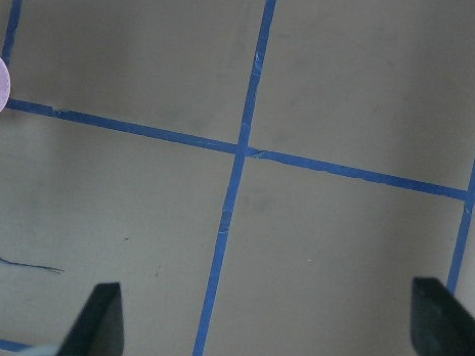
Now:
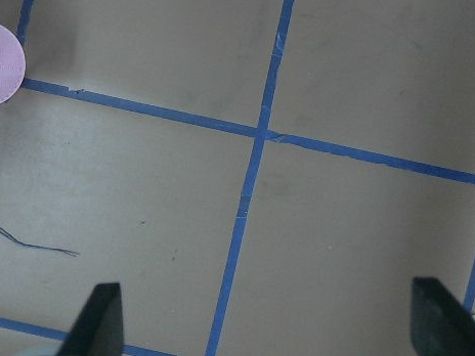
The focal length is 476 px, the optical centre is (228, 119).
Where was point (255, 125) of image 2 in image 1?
[235, 142]
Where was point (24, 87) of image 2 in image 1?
[9, 107]
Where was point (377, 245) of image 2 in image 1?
[355, 257]
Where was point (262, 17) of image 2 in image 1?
[241, 38]
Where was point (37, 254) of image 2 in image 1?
[21, 272]
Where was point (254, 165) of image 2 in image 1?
[235, 181]
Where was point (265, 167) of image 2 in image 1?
[246, 182]
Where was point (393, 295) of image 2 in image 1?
[372, 306]
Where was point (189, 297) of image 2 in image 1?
[173, 312]
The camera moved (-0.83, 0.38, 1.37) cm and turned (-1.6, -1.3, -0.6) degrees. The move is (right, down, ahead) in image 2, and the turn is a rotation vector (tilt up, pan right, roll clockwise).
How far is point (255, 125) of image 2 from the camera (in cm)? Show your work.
Match in image 1: (235, 142)
Lens distortion: small
Without the rotation = (235, 142) rotated by (1.6, 1.3, 0.6) degrees = (246, 129)
Disparity in x = 246 - 255 = -9 px, too small to triangulate
Estimated depth: about 46.1 cm
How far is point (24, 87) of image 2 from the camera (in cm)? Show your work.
Match in image 1: (9, 107)
Lens distortion: small
Without the rotation = (9, 107) rotated by (1.6, 1.3, 0.6) degrees = (22, 92)
Disparity in y = 92 - 87 = 5 px, too small to triangulate
Estimated depth: about 45.8 cm
